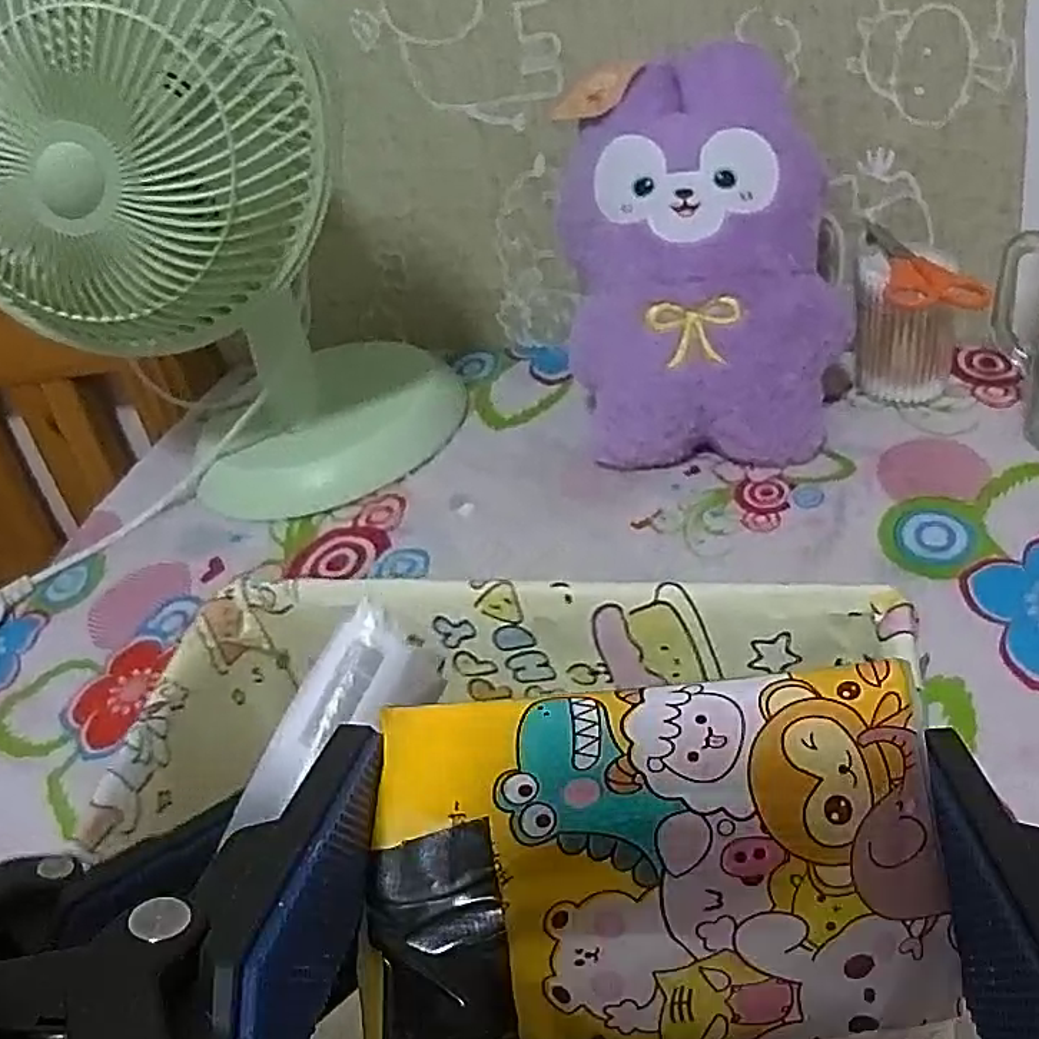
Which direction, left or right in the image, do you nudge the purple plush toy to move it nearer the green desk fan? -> Left
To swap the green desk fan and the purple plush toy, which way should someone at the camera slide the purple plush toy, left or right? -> Left
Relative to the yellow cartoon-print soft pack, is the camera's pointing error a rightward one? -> No
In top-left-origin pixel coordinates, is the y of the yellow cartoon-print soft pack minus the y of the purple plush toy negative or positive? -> Positive
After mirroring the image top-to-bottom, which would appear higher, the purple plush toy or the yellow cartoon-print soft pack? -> The yellow cartoon-print soft pack
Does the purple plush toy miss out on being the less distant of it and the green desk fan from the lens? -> Yes
